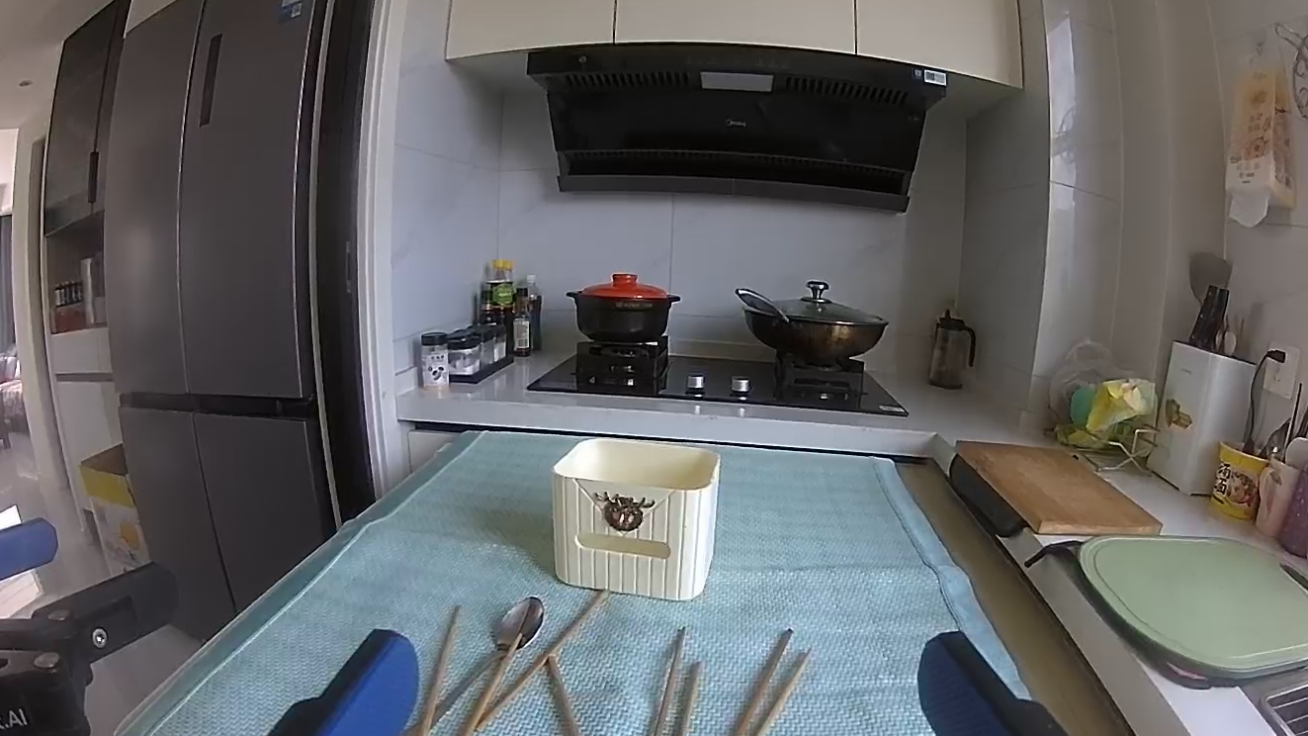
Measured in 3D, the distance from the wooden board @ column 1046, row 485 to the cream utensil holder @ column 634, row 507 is 57.6 cm.
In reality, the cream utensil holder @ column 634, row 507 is 16.2 cm wide.
